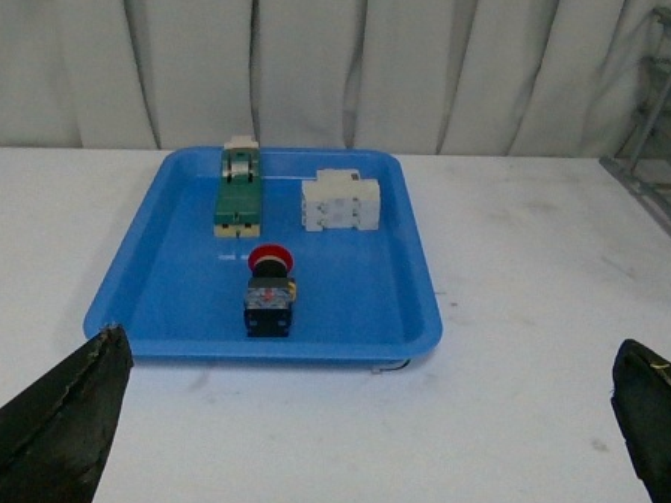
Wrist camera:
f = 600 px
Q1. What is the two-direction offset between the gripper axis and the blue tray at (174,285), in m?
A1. 0.124 metres left, then 0.247 metres down

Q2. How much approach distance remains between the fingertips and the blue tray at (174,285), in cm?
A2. About 33.7 centimetres

